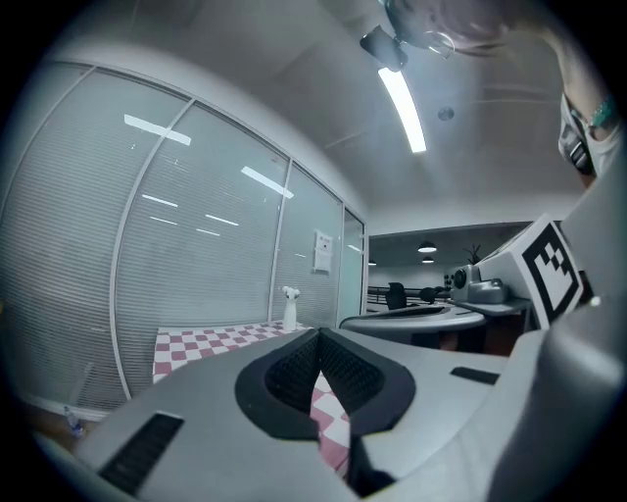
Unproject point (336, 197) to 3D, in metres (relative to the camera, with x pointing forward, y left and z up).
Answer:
(2.062, -0.298, 0.797)

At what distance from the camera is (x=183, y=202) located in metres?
0.712

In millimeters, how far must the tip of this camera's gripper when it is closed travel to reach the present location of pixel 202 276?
1003

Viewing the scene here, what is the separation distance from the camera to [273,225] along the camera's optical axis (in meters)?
1.244

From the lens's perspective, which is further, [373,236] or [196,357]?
[373,236]

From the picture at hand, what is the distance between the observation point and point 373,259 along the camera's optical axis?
438.8cm

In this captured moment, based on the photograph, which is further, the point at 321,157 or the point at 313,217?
the point at 321,157

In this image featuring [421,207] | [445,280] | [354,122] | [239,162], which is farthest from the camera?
[445,280]

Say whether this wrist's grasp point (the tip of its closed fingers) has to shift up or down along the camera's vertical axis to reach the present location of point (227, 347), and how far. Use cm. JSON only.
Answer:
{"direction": "down", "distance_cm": 41.6}

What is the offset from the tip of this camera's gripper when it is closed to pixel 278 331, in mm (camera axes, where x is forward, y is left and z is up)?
(814, 264, -493)

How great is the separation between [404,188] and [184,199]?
3337 mm

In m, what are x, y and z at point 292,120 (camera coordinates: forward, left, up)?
(1.443, 0.290, 1.624)

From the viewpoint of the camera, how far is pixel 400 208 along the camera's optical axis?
2.681m

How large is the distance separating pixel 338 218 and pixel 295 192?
0.833 m

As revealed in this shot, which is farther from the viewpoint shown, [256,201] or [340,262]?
[340,262]

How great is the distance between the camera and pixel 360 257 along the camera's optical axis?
2.646m

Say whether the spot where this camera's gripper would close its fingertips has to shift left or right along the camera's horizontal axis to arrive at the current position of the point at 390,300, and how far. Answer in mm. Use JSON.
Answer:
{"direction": "right", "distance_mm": 1149}

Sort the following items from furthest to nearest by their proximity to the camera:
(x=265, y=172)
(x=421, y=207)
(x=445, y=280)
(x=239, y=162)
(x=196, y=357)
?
1. (x=445, y=280)
2. (x=421, y=207)
3. (x=265, y=172)
4. (x=239, y=162)
5. (x=196, y=357)

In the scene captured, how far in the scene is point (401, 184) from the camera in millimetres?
2520

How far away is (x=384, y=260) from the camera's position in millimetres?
4178

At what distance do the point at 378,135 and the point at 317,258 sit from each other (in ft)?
6.375

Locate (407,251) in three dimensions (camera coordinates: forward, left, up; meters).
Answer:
(3.921, -2.658, 0.022)

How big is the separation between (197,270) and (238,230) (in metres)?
0.393

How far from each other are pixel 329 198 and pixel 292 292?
4.682 ft

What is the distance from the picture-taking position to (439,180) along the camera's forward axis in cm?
210.9

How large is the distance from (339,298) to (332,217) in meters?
1.120

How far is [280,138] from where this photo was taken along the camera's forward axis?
51.89 inches
